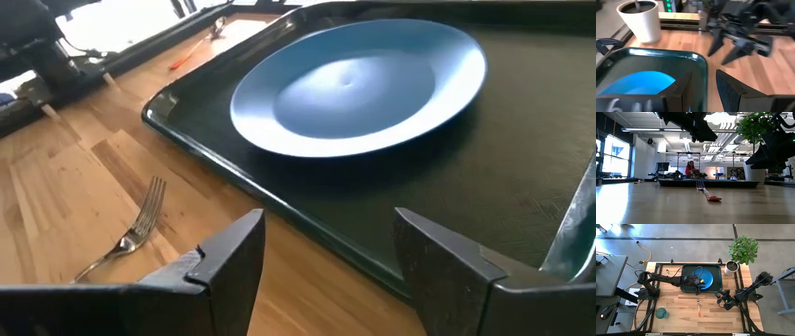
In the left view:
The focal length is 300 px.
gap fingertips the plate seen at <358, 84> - 24 cm
